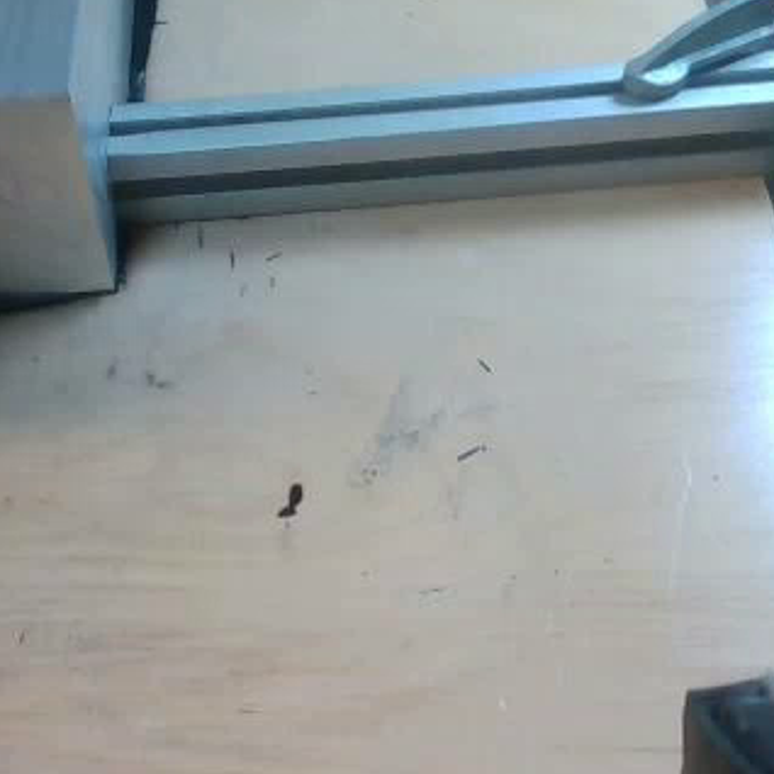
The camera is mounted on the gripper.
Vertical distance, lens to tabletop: 33.4 cm
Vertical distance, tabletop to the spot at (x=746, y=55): 3.1 cm
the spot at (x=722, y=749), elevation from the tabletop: 24.2 cm
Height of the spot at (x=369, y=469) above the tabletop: 0.0 cm
